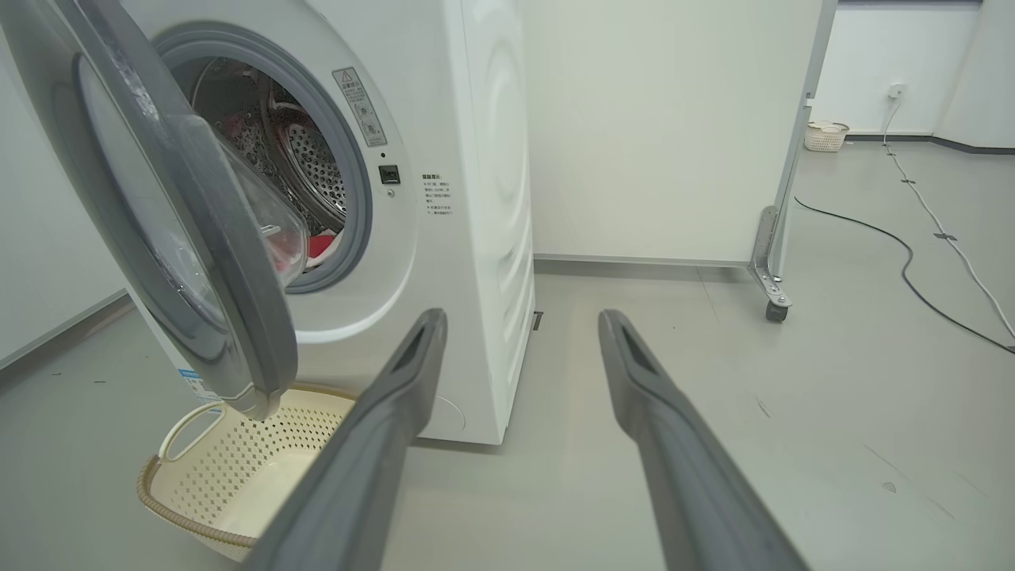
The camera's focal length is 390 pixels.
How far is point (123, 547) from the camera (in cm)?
53.9
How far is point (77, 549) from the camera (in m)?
0.534
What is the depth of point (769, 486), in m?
0.577
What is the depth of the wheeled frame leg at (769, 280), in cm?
93.6
